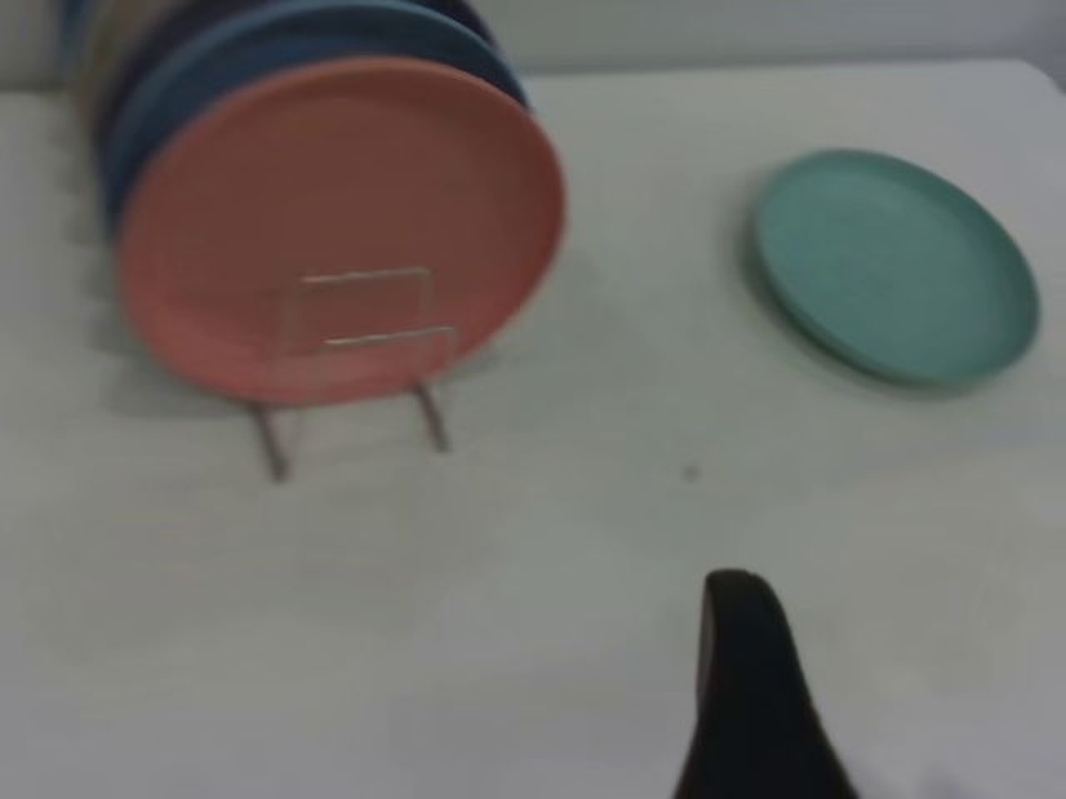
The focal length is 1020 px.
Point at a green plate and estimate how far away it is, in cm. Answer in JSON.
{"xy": [886, 262], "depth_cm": 68.8}
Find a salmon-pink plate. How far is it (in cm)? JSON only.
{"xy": [353, 165], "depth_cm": 43.3}
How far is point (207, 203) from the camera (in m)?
0.418
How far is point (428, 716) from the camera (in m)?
0.448
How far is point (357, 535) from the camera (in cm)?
48.7
